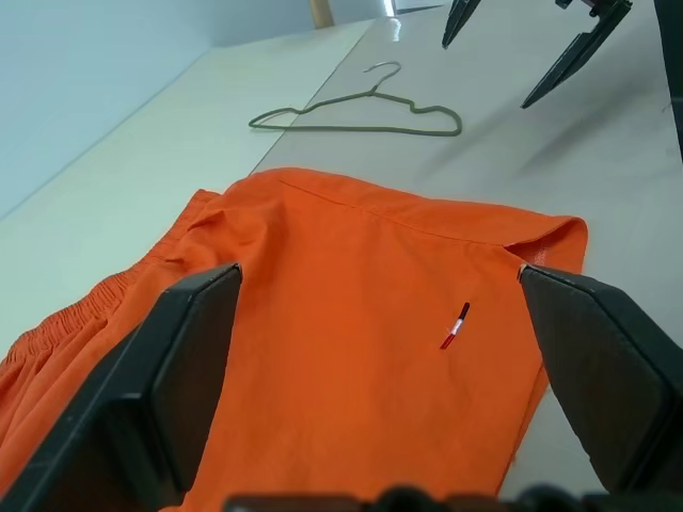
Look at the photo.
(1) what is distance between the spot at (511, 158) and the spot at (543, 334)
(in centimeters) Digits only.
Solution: 28.2
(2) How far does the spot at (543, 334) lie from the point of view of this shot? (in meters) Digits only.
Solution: 0.094
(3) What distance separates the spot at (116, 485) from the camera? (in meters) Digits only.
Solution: 0.061
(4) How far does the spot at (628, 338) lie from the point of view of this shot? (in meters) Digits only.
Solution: 0.067
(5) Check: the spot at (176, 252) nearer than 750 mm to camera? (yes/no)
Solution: yes
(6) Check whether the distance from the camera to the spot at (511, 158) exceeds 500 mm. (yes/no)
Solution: no
